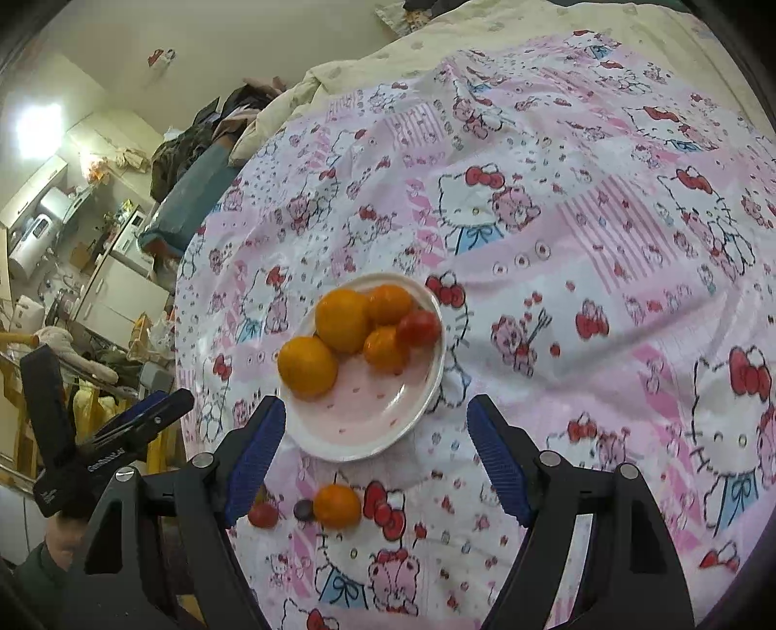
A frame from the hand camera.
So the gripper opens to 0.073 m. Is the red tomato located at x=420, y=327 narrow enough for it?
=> yes
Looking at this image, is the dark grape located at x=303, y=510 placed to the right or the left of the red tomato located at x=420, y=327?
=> left
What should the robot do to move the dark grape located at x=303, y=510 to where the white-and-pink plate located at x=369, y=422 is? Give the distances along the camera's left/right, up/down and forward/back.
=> right 0.06 m, up 0.09 m, forward 0.03 m
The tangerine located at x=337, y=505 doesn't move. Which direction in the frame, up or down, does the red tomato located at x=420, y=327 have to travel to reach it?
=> down
